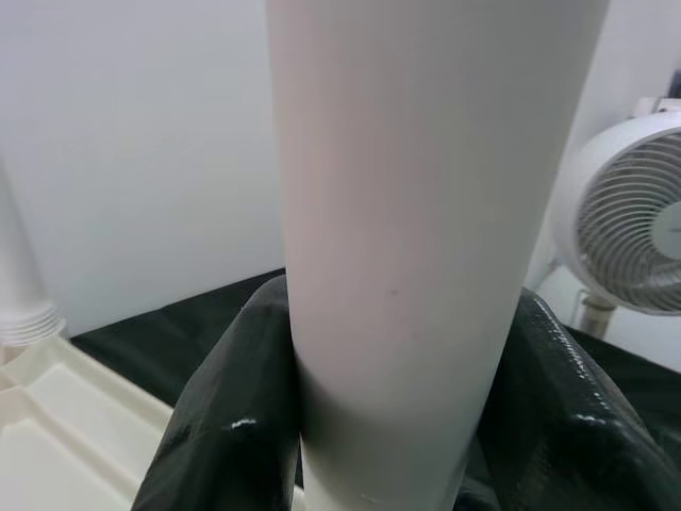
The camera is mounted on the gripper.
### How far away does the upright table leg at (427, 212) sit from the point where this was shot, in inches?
2.0 in.

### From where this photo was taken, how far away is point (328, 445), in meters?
0.070 m.

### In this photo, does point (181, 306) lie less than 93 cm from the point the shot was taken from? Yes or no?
Yes.

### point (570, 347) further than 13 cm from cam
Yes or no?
No.

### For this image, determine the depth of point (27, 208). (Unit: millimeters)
391 mm.

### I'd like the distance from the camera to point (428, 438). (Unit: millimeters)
64 mm.

